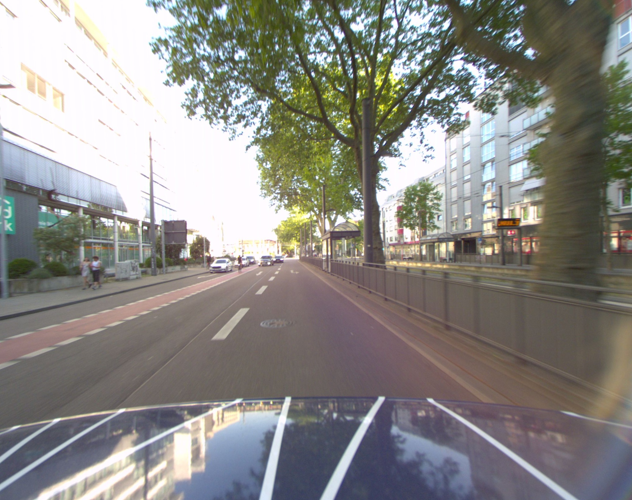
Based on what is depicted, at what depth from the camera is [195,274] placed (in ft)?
81.1

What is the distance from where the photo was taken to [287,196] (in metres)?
38.0

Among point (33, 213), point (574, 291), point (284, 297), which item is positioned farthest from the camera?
point (33, 213)

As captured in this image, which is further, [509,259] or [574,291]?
[509,259]

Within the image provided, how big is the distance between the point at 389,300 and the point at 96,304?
1153cm

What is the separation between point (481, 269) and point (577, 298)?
18794mm

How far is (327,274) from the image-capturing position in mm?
18054

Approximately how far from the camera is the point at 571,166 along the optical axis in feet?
14.1

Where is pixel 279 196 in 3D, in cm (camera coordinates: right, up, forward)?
(-581, 803, 4192)

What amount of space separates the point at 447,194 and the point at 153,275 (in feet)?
159

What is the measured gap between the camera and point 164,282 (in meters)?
18.4

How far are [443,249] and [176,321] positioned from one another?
31.1 metres

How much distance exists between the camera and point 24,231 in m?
18.2

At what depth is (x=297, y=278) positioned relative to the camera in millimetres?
18194

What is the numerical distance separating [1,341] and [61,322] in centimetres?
185

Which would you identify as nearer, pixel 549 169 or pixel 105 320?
pixel 549 169

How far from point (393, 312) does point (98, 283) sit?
15204mm

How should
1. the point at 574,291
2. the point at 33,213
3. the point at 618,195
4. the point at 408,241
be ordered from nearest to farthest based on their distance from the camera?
the point at 574,291, the point at 33,213, the point at 618,195, the point at 408,241

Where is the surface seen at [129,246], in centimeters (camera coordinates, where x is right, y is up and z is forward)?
(-2552, 50, 3511)

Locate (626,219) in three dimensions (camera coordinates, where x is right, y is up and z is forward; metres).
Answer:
(25.83, 2.46, 26.29)

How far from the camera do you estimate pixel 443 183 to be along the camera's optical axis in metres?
52.6

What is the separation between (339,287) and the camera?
12.2m

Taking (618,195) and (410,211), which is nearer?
(618,195)
